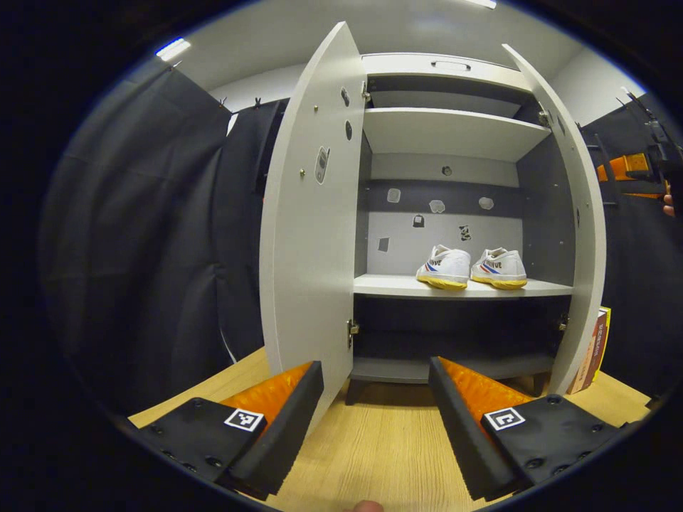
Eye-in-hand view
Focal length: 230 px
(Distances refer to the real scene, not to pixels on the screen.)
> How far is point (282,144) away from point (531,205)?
The distance is about 66.8 cm.
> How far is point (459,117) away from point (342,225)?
The distance is about 42.9 cm.
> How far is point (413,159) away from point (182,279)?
The distance is about 98.4 cm.
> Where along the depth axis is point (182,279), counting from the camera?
About 74.5 cm from the camera.
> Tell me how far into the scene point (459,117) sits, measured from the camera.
39.5 cm or so.
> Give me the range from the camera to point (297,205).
Depth: 20.5 cm.
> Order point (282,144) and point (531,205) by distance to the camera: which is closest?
That would be point (282,144).
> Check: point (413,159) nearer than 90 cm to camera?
Yes
